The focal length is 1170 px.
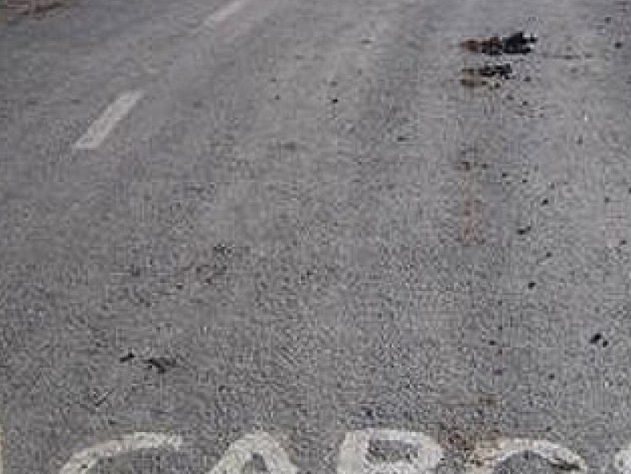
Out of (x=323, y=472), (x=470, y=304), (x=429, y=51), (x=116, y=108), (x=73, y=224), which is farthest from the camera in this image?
(x=429, y=51)

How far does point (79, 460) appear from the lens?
4259mm

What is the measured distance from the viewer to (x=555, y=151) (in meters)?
8.02

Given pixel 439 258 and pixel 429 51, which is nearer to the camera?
pixel 439 258

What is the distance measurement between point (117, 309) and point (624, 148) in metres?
4.11

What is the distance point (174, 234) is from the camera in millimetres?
6485

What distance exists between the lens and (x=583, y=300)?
558cm

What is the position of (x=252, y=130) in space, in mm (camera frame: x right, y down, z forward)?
(-467, -788, 8635)

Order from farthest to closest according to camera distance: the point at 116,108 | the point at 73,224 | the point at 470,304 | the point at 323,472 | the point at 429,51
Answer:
the point at 429,51 → the point at 116,108 → the point at 73,224 → the point at 470,304 → the point at 323,472

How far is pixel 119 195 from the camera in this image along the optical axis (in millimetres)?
7156

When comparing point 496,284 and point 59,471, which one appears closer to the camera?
point 59,471

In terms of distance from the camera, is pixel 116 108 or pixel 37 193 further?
pixel 116 108

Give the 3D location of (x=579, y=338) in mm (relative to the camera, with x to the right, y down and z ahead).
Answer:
(1148, 439, 5188)

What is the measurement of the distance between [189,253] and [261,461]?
7.04 ft

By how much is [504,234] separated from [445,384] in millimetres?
1838

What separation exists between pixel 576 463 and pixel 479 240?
7.37ft

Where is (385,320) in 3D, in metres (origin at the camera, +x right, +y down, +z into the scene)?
(0.32, 0.37, 5.37)

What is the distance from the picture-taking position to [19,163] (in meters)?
7.88

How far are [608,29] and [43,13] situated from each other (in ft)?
22.6

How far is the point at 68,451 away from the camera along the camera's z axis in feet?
14.2

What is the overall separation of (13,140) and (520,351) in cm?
472

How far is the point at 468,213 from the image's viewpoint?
678cm

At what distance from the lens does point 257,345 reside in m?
5.15
